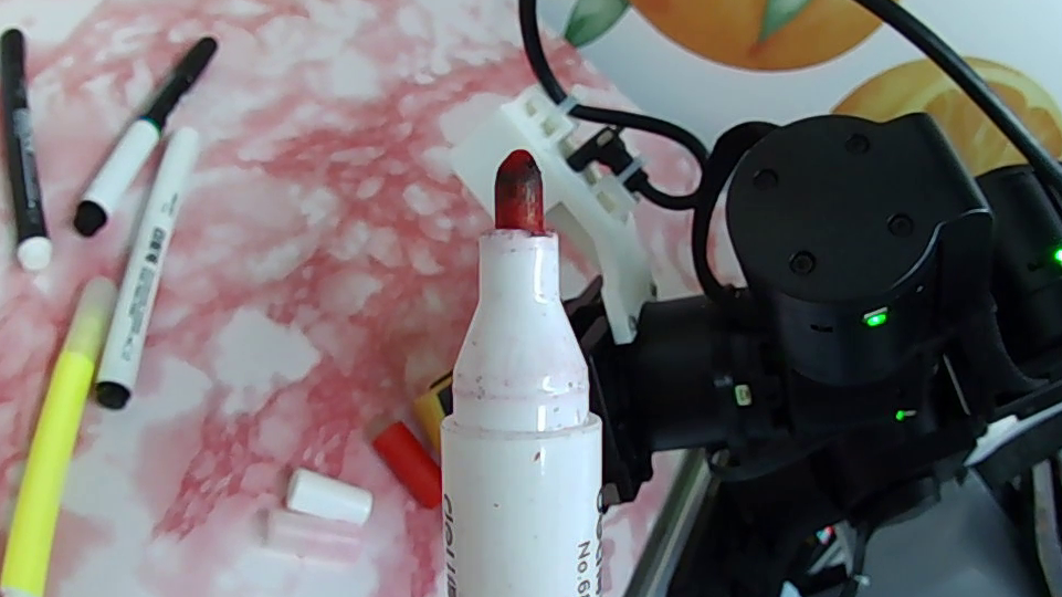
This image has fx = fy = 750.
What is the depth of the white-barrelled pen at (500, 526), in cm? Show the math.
Actual size ≈ 1.5 cm
Endpoints: (444, 526), (600, 526)
Size in the image = 600 - 444 = 156 px
Depth = focal length · actual size / size in the image = 750 · 1.5 / 156 = 7.2 cm
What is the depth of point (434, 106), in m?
0.45
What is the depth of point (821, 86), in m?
0.57
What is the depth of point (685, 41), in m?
0.60
